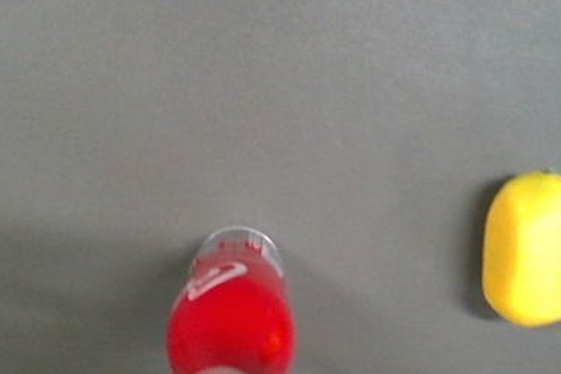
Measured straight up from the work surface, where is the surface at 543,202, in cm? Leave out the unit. 3.8
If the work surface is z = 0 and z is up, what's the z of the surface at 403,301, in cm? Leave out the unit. 0.0
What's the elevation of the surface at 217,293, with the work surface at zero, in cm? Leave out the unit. 11.3
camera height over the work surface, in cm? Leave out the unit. 32.9
